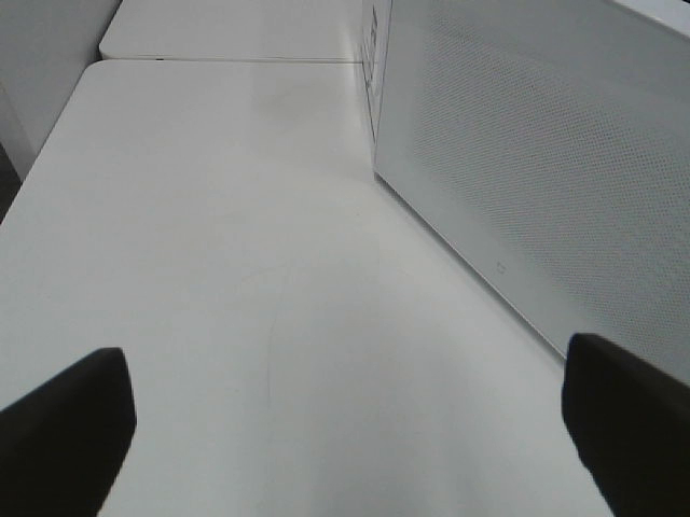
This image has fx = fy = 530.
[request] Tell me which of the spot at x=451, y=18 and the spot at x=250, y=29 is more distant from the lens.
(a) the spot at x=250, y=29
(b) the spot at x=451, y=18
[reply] a
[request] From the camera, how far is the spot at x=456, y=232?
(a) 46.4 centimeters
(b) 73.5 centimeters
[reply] a
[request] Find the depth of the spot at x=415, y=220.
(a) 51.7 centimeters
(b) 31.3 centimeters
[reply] a
